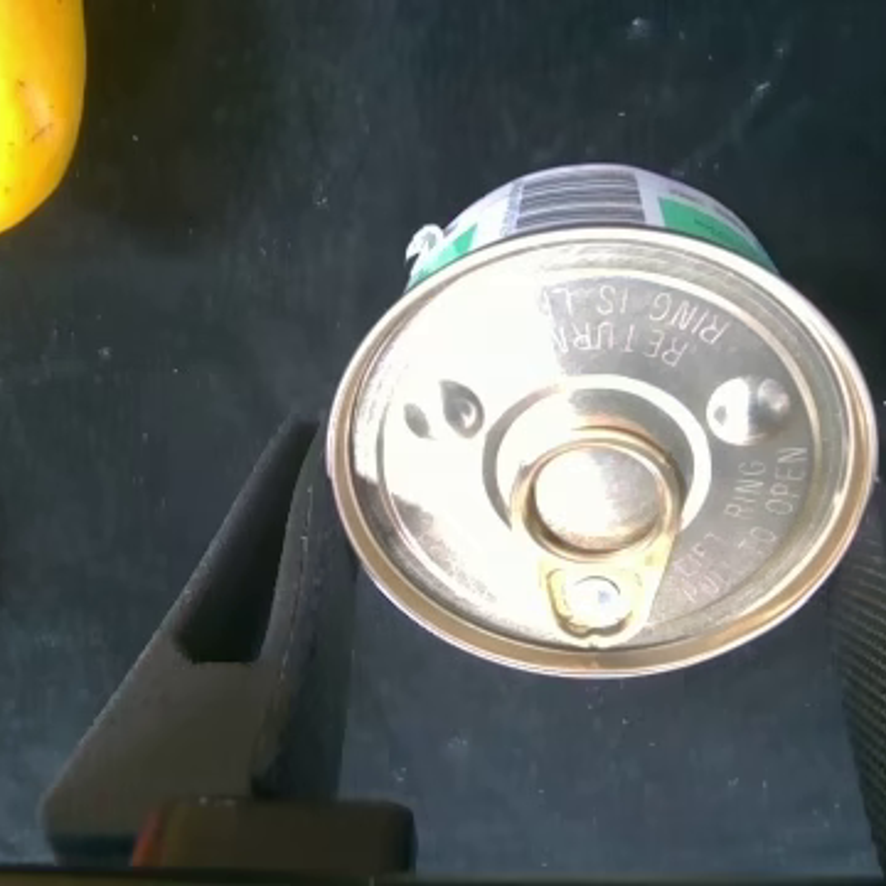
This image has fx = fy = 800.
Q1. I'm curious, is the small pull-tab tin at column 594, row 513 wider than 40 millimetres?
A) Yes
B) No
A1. B)

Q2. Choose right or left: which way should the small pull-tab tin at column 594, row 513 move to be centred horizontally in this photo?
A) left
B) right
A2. A)

